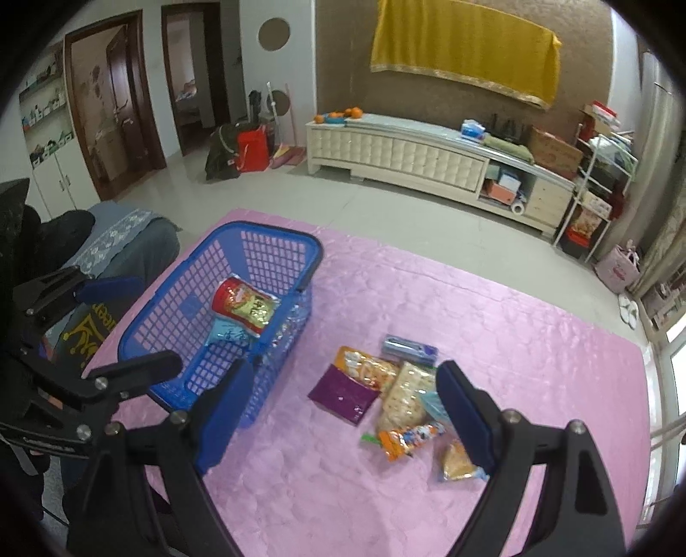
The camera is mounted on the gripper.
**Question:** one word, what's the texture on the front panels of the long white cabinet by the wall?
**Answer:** tufted

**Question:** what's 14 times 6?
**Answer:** 14 times 6 is 84.

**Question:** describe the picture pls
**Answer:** Robot grippers reach over a pink-covered surface with a blue basket and a pile of packaged snacks, with a living room behind.

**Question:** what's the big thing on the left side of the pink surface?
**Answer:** a blue plastic basket

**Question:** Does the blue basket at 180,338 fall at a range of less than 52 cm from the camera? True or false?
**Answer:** true

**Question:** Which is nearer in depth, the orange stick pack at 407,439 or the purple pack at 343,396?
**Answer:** orange stick pack

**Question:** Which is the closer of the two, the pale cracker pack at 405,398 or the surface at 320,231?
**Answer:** pale cracker pack at 405,398

